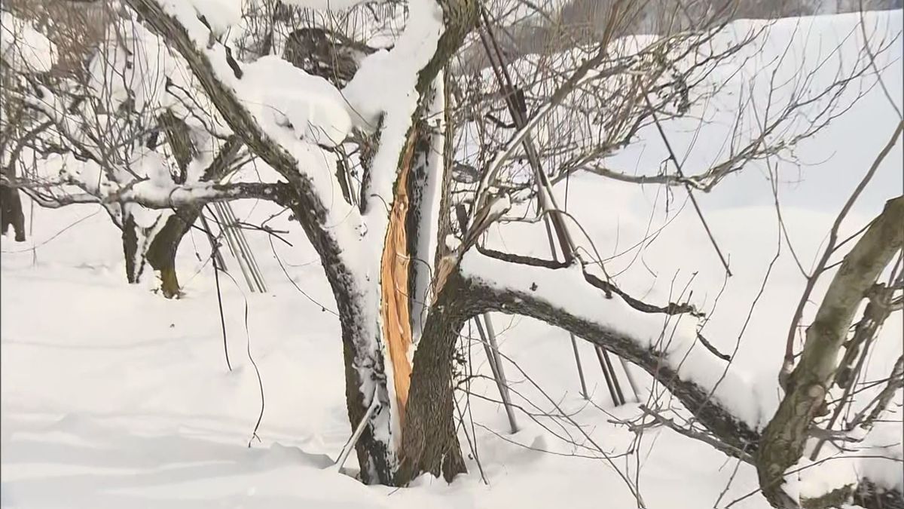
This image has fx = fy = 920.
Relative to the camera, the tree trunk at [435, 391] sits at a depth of 398.3cm.
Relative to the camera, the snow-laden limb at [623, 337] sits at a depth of 337.8cm.
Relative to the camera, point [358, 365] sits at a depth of 391.4cm.
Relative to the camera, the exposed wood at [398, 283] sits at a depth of 400.8cm.
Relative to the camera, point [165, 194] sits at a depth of 387.8cm.
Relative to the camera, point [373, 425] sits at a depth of 395.5cm.
